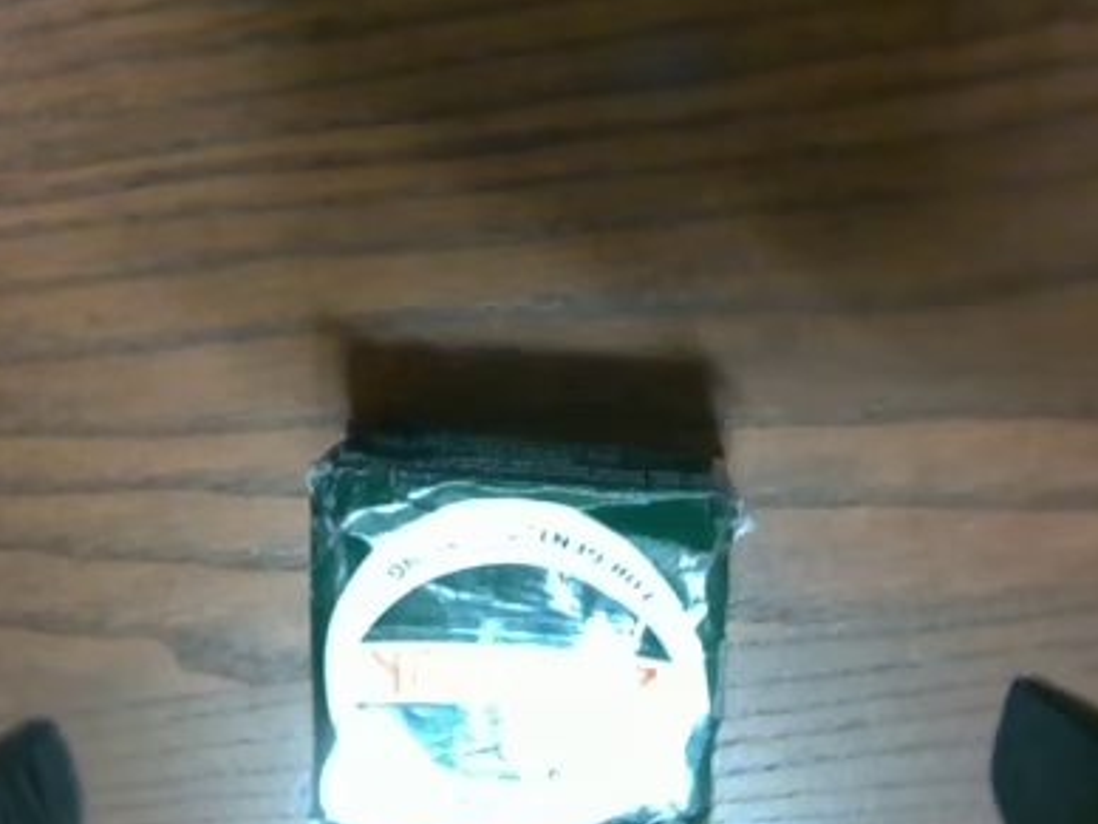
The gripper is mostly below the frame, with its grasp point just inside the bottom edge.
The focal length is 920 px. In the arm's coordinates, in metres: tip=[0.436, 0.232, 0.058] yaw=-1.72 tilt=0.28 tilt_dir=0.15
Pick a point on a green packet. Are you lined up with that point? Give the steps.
Green packet: pixel (516, 556)
Spot straight below the gripper: (535, 643)
Gap right in the image: about -0.003 m
Gap up in the image: about 0.013 m
Image right, in the arm's axes = (cos(yaw), sin(yaw)) = (cos(-1.72), sin(-1.72)) = (-0.149, -0.989)
Image up, in the arm's axes = (-sin(yaw), cos(yaw)) = (0.989, -0.149)
Move = gap right * image right + gap up * image up = -0.003 * (-0.149, -0.989) + 0.013 * (0.989, -0.149) = (0.013, 0.001) m
Goal = tip + move = (0.436, 0.232) + (0.013, 0.001) = (0.449, 0.233) m
Length of the move = sqrt(0.013^2 + 0.001^2) = 0.013 m
Lined up (within 0.02 m)? 0.013 < 0.02, so yes
